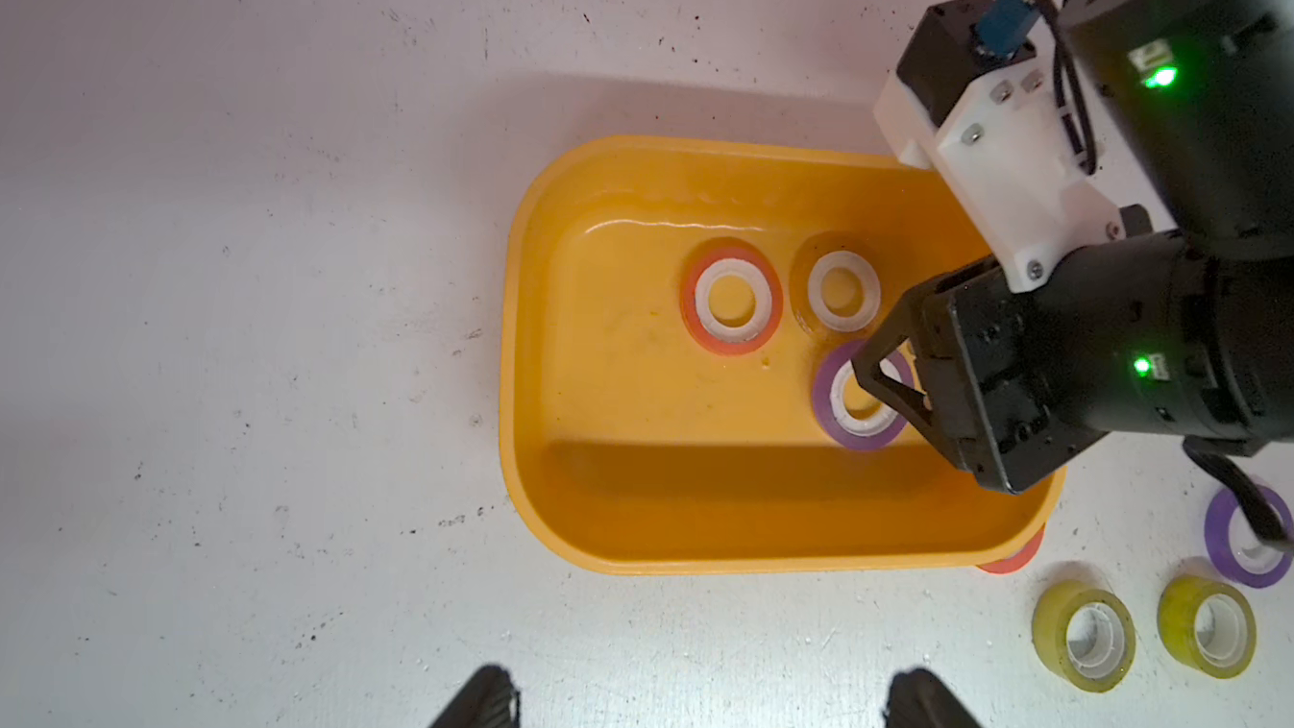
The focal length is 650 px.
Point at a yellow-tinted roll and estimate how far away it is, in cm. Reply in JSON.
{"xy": [1089, 660], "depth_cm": 34.1}
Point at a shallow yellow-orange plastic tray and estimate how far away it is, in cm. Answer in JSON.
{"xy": [672, 464], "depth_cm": 32.0}
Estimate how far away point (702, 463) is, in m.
0.322
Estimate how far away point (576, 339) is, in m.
0.317
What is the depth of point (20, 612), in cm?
26.7
